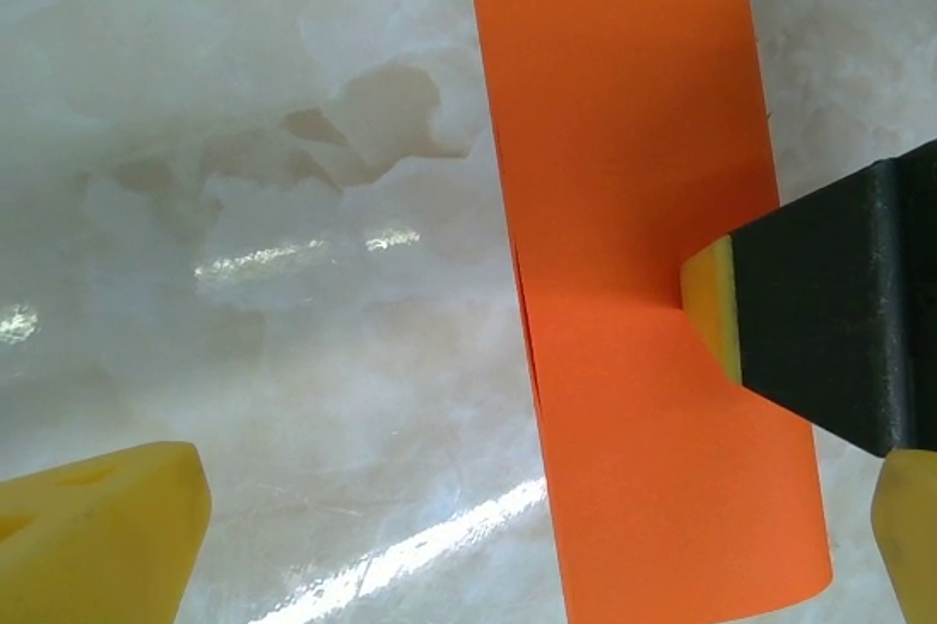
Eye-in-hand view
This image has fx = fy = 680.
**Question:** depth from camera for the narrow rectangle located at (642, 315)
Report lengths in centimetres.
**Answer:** Around 19.8 cm.

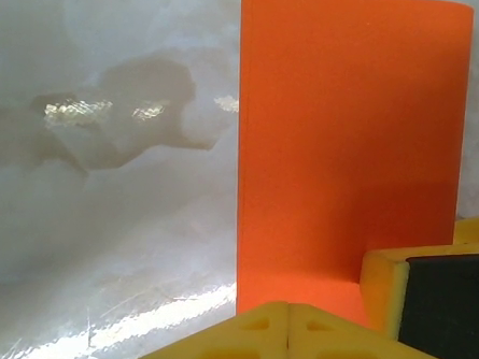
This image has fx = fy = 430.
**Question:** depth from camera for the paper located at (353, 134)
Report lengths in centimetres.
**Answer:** Around 15.4 cm.

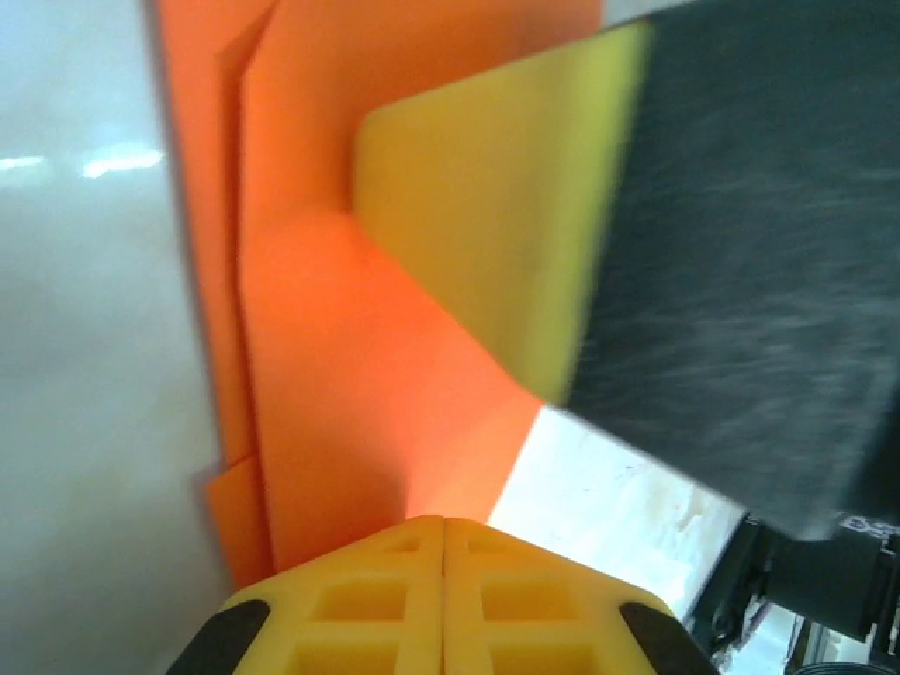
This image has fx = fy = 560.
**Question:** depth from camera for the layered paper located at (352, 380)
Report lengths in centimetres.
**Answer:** Around 8.5 cm.

